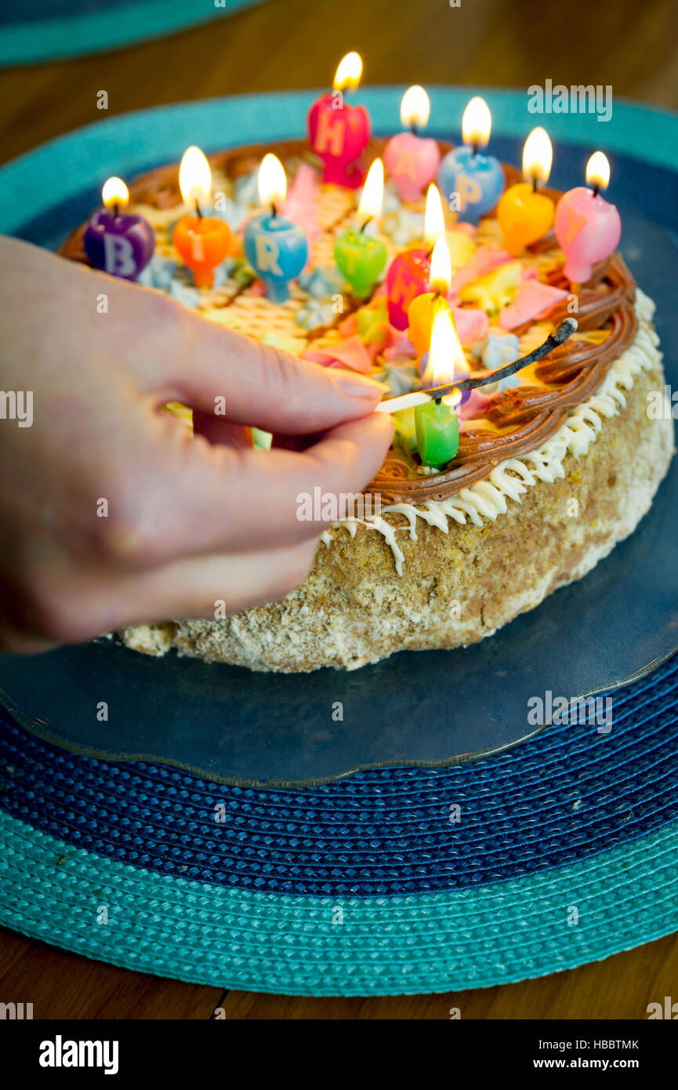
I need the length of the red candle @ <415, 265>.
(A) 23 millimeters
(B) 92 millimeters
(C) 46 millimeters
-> (C)
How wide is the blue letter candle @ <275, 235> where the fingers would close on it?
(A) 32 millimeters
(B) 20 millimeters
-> (B)
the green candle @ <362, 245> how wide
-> 15 millimeters
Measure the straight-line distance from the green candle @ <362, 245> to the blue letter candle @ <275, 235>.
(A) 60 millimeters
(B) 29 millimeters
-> (B)
